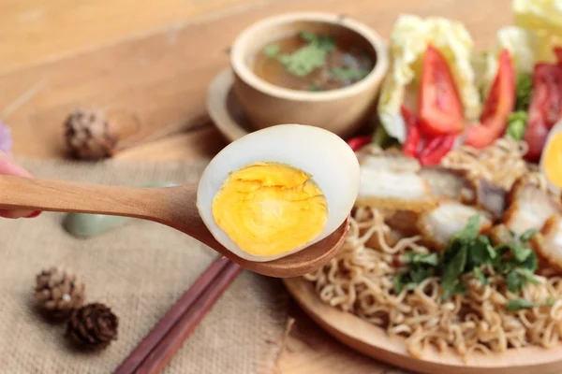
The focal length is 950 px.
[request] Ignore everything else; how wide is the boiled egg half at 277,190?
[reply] 0.048 metres
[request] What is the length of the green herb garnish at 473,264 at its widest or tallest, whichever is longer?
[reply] 0.060 metres
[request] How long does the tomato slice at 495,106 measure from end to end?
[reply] 0.053 metres
